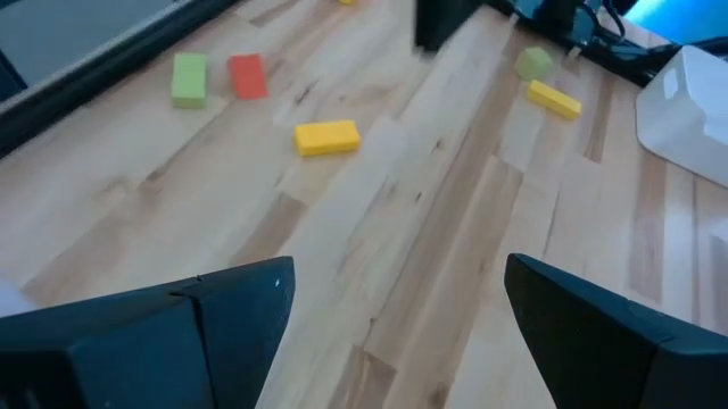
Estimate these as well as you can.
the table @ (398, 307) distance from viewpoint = 311 mm.
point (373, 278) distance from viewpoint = 317 mm.
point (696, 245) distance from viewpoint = 426 mm.
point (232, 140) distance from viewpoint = 352 mm.
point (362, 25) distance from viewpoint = 485 mm.
